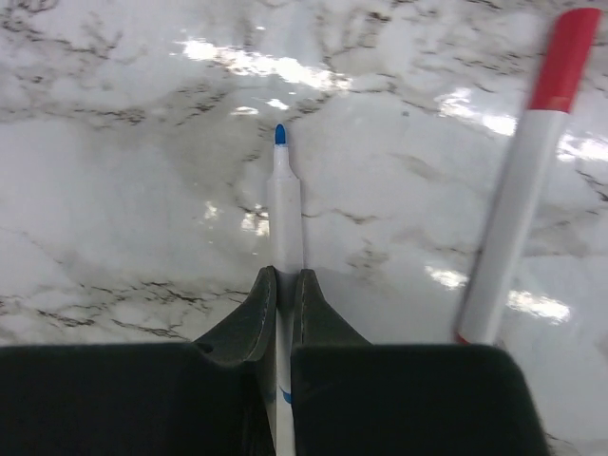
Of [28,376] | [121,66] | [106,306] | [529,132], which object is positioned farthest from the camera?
[106,306]

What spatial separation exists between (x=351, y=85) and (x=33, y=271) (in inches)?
6.61

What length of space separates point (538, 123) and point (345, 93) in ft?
0.216

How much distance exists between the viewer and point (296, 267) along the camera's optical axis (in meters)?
0.147

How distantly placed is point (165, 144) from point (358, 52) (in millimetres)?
83

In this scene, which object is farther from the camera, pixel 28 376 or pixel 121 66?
pixel 121 66

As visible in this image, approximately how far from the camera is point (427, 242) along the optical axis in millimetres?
144

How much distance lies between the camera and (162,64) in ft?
0.472

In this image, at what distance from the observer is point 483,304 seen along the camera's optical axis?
14.1 centimetres

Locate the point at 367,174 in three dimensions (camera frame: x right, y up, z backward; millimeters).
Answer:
(23, 21, -141)

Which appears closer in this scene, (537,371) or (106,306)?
(537,371)

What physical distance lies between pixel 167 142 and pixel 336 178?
0.070 meters

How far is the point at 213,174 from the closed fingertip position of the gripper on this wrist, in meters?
0.053

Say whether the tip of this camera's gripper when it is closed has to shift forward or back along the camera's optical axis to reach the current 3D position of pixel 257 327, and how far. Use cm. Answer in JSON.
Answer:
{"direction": "back", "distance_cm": 6.1}

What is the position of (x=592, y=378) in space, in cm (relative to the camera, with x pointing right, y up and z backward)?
(11.3, -5.9, -14.6)

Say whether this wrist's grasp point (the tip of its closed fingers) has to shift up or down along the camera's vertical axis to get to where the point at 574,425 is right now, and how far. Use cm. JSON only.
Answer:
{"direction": "down", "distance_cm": 6.0}

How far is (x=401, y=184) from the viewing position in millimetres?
140

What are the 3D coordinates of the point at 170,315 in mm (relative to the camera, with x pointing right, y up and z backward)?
(-62, -39, -169)

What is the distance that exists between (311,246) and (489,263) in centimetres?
6.8

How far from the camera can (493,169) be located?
13.4cm

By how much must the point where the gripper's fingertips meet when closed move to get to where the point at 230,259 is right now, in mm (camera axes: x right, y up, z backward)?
(-26, 7, -9)

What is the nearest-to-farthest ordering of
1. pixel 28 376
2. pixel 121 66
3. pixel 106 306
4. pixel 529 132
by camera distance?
pixel 28 376
pixel 529 132
pixel 121 66
pixel 106 306

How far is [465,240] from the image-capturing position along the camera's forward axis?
141 millimetres

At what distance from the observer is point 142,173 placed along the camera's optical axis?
0.155 meters

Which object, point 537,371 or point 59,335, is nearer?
point 537,371

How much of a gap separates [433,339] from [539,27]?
0.390 feet

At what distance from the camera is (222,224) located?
15.5 cm
